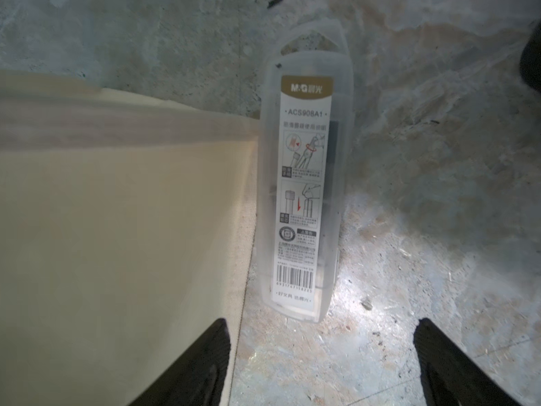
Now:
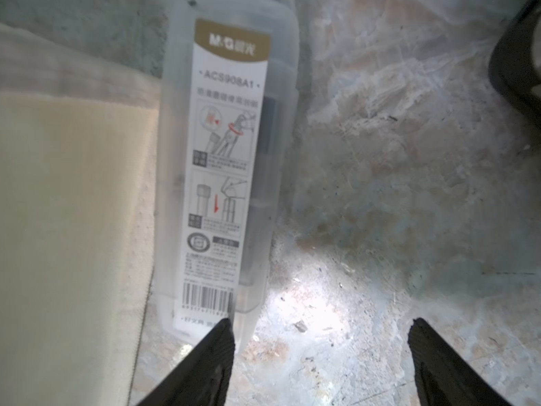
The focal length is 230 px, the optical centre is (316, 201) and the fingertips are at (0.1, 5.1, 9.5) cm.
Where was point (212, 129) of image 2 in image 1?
[294, 150]
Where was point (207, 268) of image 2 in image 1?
[293, 253]
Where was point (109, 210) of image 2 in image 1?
[226, 215]
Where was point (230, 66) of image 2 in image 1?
[306, 104]
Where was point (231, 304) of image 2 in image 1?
[311, 282]
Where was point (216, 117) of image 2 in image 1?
[297, 141]
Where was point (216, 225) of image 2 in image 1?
[299, 220]
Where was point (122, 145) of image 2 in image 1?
[230, 169]
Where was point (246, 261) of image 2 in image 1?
[321, 247]
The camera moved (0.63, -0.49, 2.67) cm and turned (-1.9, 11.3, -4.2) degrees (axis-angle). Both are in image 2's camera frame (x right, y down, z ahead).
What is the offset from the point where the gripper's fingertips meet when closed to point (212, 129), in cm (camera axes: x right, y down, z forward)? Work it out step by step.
Same point in image 1: (294, 150)
Lens distortion: small
With the camera's turn undone = (294, 150) rotated by (1.9, -11.3, 4.2) degrees = (251, 137)
Disparity in x = 251 - 212 = 39 px
Pixels from centre = 251 - 316 = -65 px
Depth = (focal length * move right - pixels from centre * move ahead) / disparity = (230 * 0.63 - (-65) * 2.67) / 39 = (144.9 - (-173.55)) / 39 = 318.45 / 39 = 8.2 cm
Right of the camera ~ -3.7 cm
Down from the camera ~ -2.4 cm
Offset = (right, down, depth) - fingertips = (-3.7, -2.4, 8.2) - (0.1, 5.1, 9.5) = (-3.8, -7.5, -1.3) cm
Between the fingers? no
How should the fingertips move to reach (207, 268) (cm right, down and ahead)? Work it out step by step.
Same point in image 1: (293, 253)
Lens distortion: small
With the camera's turn undone = (293, 253) rotated by (1.9, -11.3, 4.2) degrees = (242, 243)
Disparity in x = 242 - 207 = 35 px
Pixels from centre = 242 - 316 = -74 px
Depth = (focal length * move right - pixels from centre * move ahead) / disparity = (230 * 0.63 - (-74) * 2.67) / 35 = (144.9 - (-197.58)) / 35 = 342.48 / 35 = 9.8 cm
Right of the camera ~ -4.7 cm
Down from the camera ~ 2.6 cm
Offset = (right, down, depth) - fingertips = (-4.7, 2.6, 9.8) - (0.1, 5.1, 9.5) = (-4.8, -2.5, 0.3) cm
Between the fingers? no
